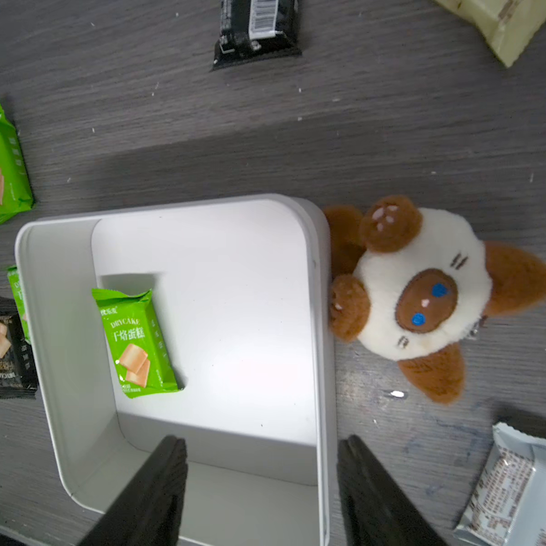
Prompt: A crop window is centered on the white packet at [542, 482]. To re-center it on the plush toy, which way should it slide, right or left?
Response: left

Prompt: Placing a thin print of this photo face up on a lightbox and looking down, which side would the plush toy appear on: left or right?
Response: right

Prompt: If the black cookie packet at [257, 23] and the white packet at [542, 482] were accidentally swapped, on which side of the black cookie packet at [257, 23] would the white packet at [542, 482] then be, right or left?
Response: left

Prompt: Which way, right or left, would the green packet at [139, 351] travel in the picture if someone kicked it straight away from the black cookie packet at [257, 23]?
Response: left

